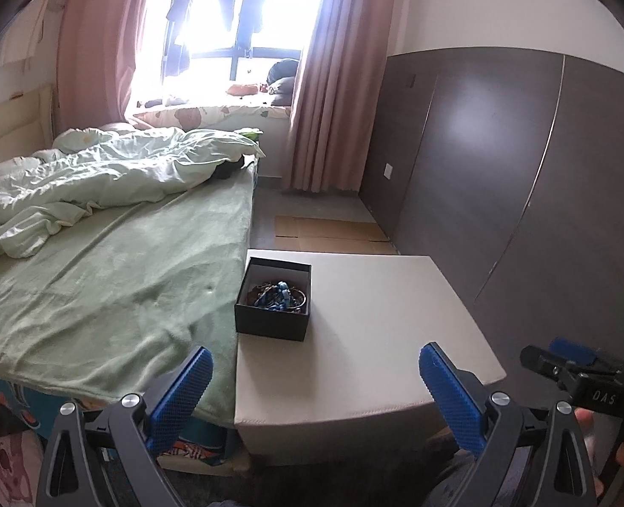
Question: Can you tell me which is farther away, the spot at pixel (388, 416) or the bed at (112, 276)?
Answer: bed at (112, 276)

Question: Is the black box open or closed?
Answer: The black box is open, with its contents showing.

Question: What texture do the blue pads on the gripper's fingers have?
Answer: Ridged

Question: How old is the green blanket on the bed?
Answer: Can't tell from the photo

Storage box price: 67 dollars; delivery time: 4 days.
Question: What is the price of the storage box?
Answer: 67 dollars

Question: distance camera the white ottoman at (385, 320)
Use centimeters. Digits only.
Answer: 43.5

